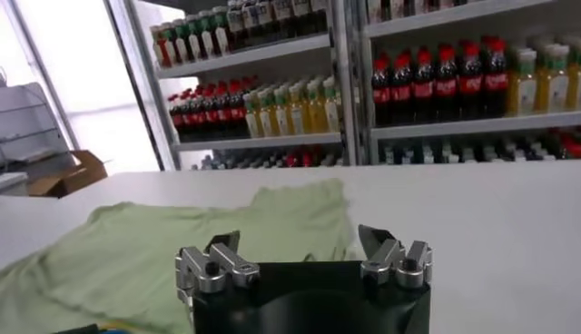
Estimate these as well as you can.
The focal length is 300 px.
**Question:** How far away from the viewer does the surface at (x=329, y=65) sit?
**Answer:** 141 centimeters.

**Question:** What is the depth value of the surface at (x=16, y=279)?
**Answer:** 46 centimeters.

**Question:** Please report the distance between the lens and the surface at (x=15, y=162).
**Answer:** 265 centimeters.

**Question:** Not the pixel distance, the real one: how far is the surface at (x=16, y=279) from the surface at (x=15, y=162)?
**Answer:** 299 centimeters.

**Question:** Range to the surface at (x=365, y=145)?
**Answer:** 111 centimeters.

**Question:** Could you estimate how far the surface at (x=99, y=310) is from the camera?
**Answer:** 37 centimeters.

